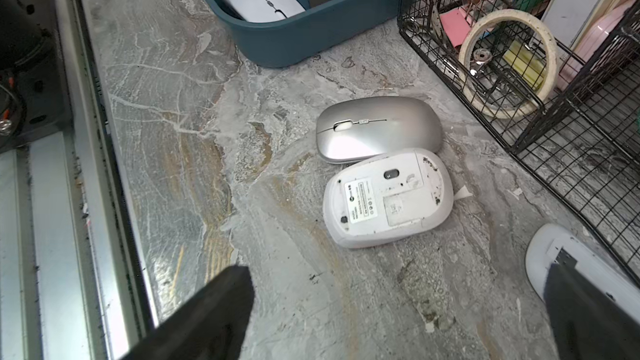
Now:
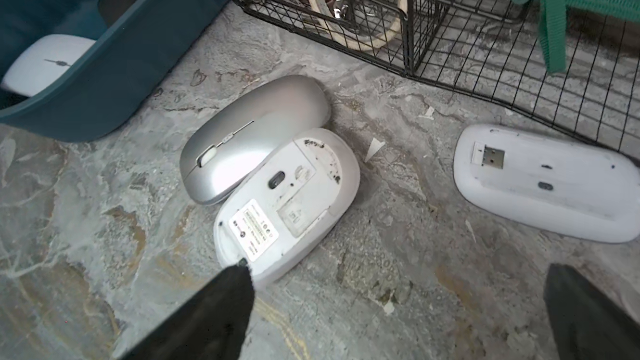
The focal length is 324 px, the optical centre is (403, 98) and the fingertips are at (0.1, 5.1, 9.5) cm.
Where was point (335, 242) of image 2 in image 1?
[406, 248]
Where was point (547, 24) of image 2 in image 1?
out of view
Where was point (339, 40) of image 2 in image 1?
[467, 94]
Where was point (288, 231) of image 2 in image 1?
[385, 217]
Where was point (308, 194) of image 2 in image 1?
[411, 199]
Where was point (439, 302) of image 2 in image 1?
[472, 349]
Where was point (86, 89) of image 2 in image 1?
[283, 33]
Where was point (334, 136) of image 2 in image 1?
[443, 167]
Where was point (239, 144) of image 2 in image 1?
[369, 130]
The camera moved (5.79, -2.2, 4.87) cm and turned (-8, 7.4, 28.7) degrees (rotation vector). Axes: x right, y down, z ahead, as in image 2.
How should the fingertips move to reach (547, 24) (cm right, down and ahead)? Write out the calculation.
In image 1: out of view, so can't triangulate
Depth by eye ~ 16.9 cm
Right of the camera ~ 7.6 cm
Down from the camera ~ -3.6 cm
From the fingertips = (right, down, depth) - fingertips = (7.6, -3.6, 16.9) - (0.1, 5.1, 9.5) = (7.5, -8.7, 7.4) cm
Is that point where the fingertips would close? no
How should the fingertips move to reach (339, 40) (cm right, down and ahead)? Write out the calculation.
In image 1: (467, 94)
Lens distortion: small
Without the rotation = (467, 94) rotated by (8, -7.4, -28.7) degrees = (406, 30)
Disparity in x = 406 - 339 = 67 px
Pixels from centre = 406 - 403 = 3 px
Depth = (focal length * move right - pixels from centre * move ahead) / disparity = (324 * 5.79 - 3 * 4.87) / 67 = (1875.96 - 14.61) / 67 = 1861.35 / 67 = 27.8 cm
Right of the camera ~ -5.5 cm
Down from the camera ~ -4.7 cm
From the fingertips = (right, down, depth) - fingertips = (-5.5, -4.7, 27.8) - (0.1, 5.1, 9.5) = (-5.6, -9.8, 18.3) cm
Is that point where the fingertips would close? no
